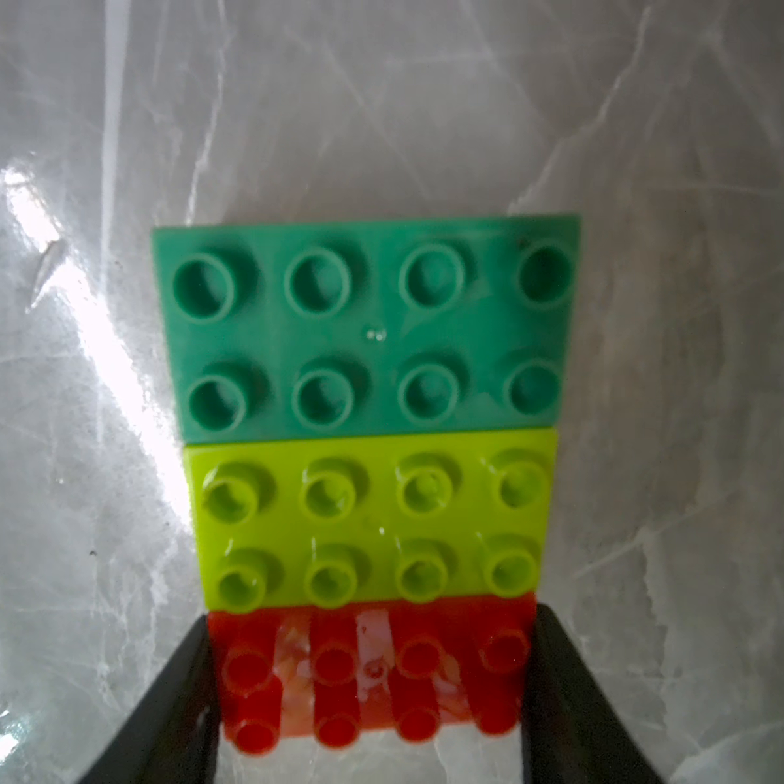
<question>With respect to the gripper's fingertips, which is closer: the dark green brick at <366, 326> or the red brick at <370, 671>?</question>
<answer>The red brick</answer>
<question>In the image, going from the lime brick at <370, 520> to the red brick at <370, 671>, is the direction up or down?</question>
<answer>Down</answer>
